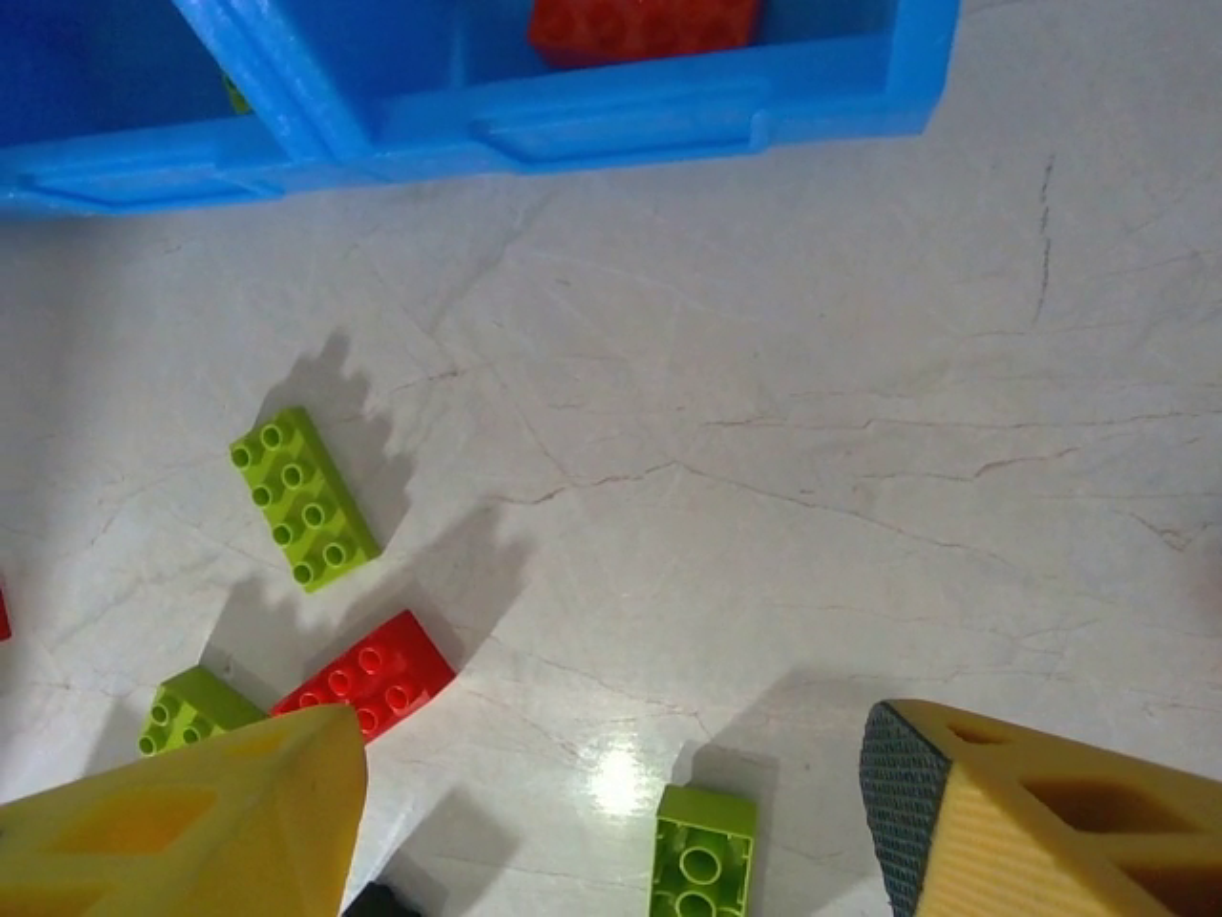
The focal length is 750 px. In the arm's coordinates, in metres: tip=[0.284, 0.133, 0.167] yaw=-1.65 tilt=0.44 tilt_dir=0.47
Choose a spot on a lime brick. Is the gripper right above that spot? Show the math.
Lime brick: pixel (302, 497)
Going straight down, the gripper lands at: (726, 526)
Offset right in the picture ≈ -0.152 m
Offset up in the picture ≈ 0.007 m
Picture right, in the arm's axes = (cos(yaw), sin(yaw)) = (cos(-1.65), sin(-1.65)) = (-0.079, -0.997)
Picture up, in the arm's axes = (-sin(yaw), cos(yaw)) = (0.997, -0.079)
Move = offset right × picture right + offset up × picture up = -0.152 × (-0.079, -0.997) + 0.007 × (0.997, -0.079) = (0.019, 0.151) m
New position = tip + move = (0.284, 0.133) + (0.019, 0.151) = (0.303, 0.284) m
Distance to move = √(0.019² + 0.151²) = 0.152 m
Lined up (within 0.02 m)? 0.152 ≥ 0.02, so no
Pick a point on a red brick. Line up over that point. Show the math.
Red brick: pixel (373, 679)
Going straight down, the gripper lands at: (726, 526)
Offset right in the picture ≈ -0.122 m
Offset up in the picture ≈ -0.056 m
Picture right, in the arm's axes = (cos(yaw), sin(yaw)) = (cos(-1.65), sin(-1.65)) = (-0.079, -0.997)
Picture up, in the arm's axes = (-sin(yaw), cos(yaw)) = (0.997, -0.079)
Move = offset right × picture right + offset up × picture up = -0.122 × (-0.079, -0.997) + (-0.056) × (0.997, -0.079) = (-0.046, 0.126) m
New position = tip + move = (0.284, 0.133) + (-0.046, 0.126) = (0.238, 0.259) m
Distance to move = √((-0.046)² + 0.126²) = 0.134 m
Lined up to begin with (within 0.02 m)? 0.134 ≥ 0.02, so no
